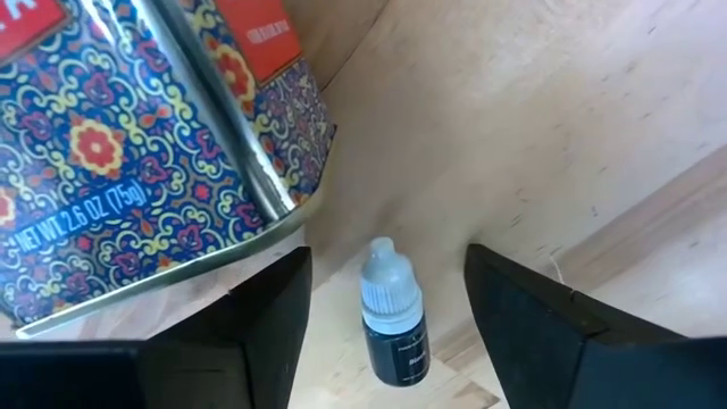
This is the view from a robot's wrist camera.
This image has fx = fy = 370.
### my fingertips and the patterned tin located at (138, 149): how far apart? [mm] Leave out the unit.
77

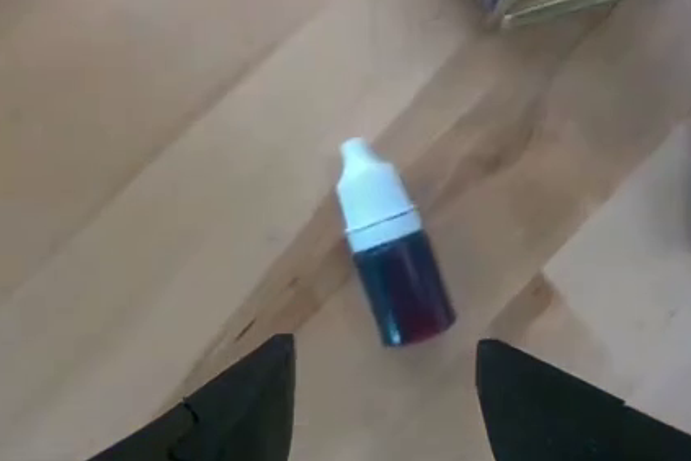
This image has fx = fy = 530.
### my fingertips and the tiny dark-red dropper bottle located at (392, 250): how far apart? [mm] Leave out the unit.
25

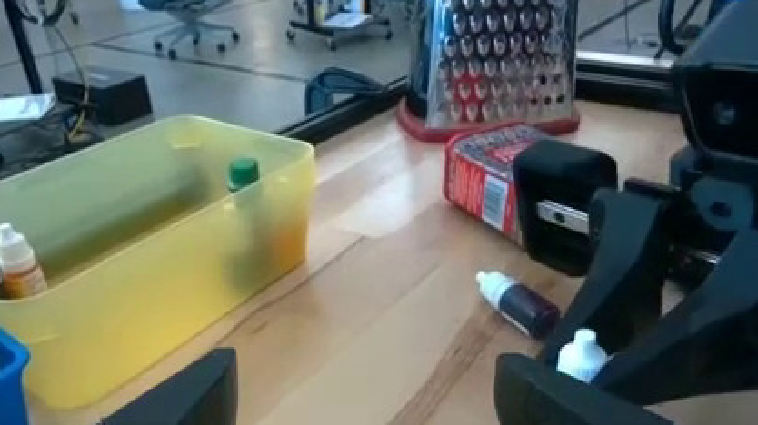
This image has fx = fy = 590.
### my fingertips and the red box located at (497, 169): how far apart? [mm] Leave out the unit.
267

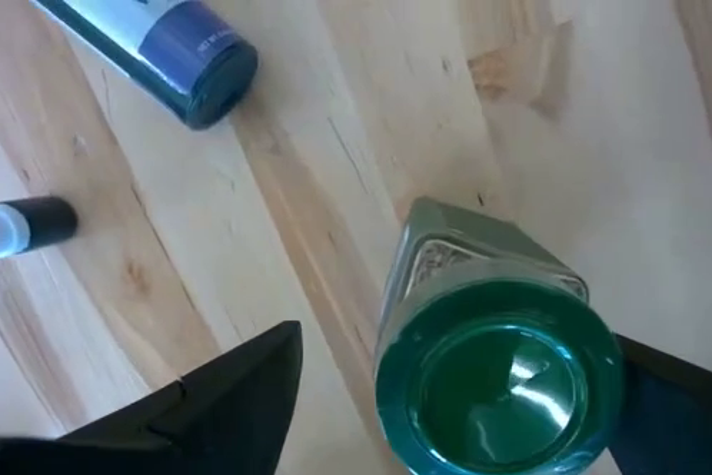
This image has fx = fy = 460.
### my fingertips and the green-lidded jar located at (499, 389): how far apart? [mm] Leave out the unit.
32

